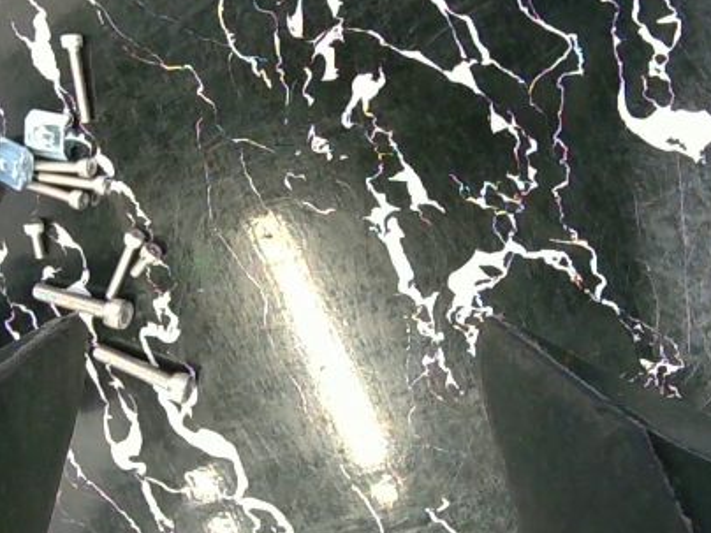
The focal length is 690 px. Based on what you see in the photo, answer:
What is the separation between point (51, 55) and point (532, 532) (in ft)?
0.827

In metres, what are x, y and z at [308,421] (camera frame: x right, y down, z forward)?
(-0.020, 0.065, 0.290)

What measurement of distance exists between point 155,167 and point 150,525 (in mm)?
175

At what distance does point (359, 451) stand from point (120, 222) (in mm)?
139

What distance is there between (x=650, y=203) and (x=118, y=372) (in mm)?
227

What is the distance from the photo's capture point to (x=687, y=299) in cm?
24.2

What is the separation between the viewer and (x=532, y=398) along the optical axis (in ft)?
0.400

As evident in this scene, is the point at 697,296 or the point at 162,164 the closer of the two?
the point at 697,296

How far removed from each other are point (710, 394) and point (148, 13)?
24.6 cm

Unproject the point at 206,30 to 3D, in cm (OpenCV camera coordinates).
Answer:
(-5.6, -8.9, 25.3)

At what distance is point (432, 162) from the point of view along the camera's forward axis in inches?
9.78

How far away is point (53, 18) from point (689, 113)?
237mm

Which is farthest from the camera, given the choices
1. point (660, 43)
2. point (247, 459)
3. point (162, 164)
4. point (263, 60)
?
point (247, 459)

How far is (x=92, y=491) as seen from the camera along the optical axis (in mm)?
331

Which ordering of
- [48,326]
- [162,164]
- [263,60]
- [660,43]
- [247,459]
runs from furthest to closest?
[247,459] → [162,164] → [263,60] → [660,43] → [48,326]

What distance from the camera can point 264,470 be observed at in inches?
11.91

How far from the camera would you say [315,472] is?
11.67 inches

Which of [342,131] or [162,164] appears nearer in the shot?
[342,131]

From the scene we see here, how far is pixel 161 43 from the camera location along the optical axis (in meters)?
0.259

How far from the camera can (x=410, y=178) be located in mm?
252

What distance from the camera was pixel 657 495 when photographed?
0.083 m

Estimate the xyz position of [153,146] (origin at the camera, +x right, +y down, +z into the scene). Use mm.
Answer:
(-82, -48, 272)

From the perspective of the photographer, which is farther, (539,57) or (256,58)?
(256,58)
